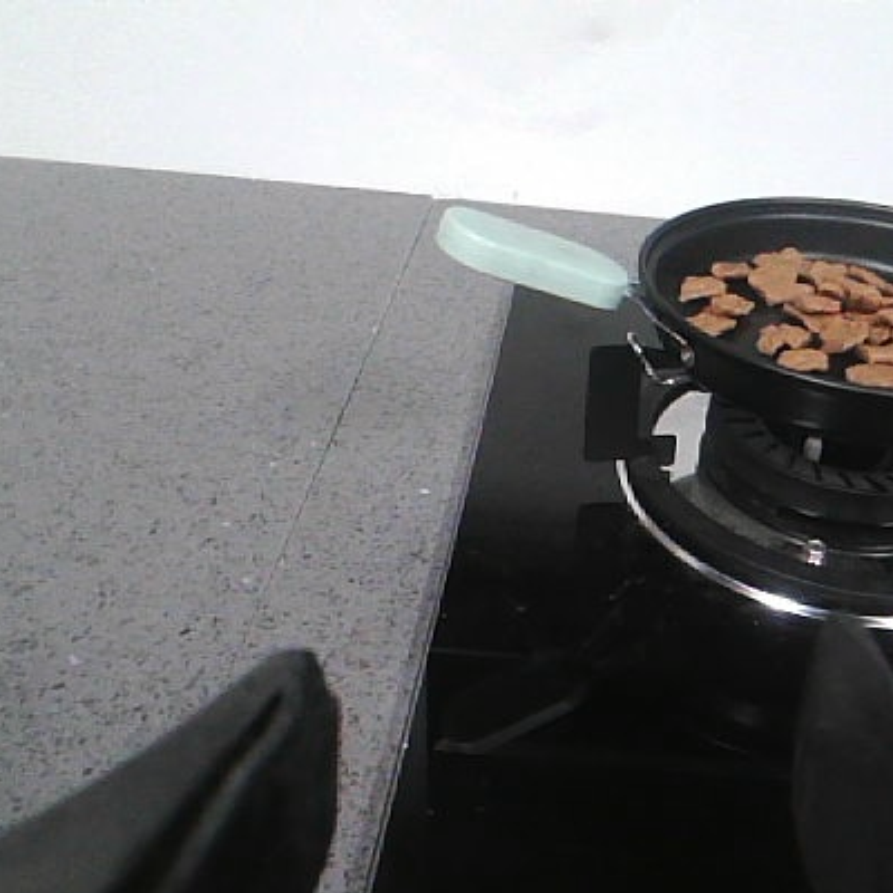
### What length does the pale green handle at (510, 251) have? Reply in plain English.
I'd say 6.3 centimetres.

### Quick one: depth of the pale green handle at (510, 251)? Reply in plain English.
Approximately 33.3 centimetres.

